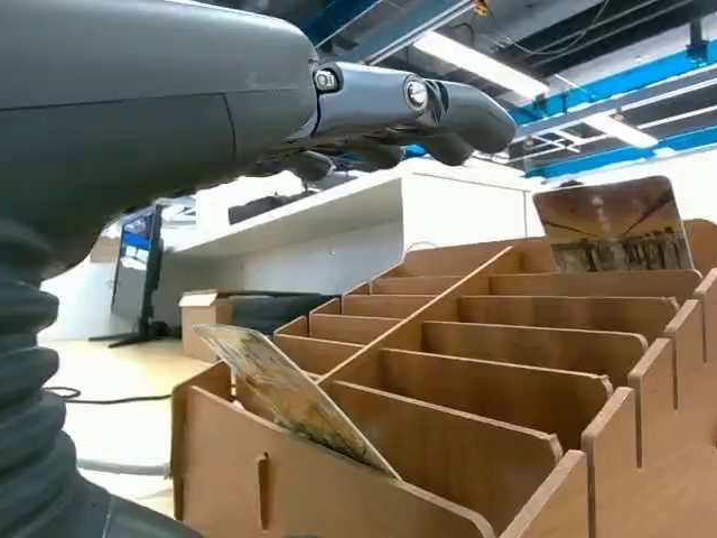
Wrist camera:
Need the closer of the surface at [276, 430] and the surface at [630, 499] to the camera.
surface at [630, 499]

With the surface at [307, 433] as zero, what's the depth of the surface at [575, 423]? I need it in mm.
-20

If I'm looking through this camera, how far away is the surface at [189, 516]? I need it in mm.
227

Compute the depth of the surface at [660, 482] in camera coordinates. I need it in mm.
121

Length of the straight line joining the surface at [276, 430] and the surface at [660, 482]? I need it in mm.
112

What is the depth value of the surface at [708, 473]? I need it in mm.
142

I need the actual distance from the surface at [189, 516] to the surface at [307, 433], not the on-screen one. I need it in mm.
121

